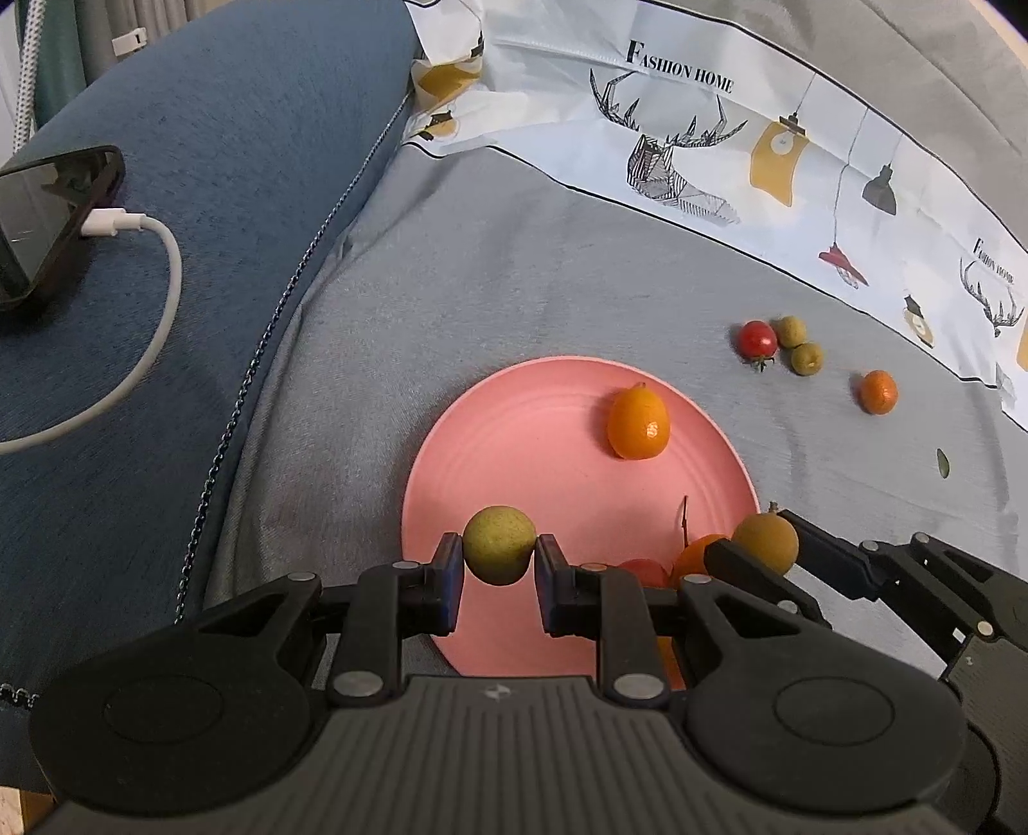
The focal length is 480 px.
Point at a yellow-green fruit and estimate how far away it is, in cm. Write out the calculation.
Location: (498, 534)
Endpoints: (486, 582), (508, 506)
Apparent span = √((508 − 486)² + (582 − 506)²) = 79 px
Actual span ≈ 2.4 cm
Depth = focal length × actual span / apparent span = 480 × 2.4 / 79 = 14.6 cm
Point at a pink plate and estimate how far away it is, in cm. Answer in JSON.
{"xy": [522, 439], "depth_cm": 25.7}
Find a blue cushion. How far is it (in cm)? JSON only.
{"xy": [244, 123], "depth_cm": 17.0}
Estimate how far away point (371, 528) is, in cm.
22.0
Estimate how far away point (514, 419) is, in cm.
25.9
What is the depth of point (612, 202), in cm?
37.9
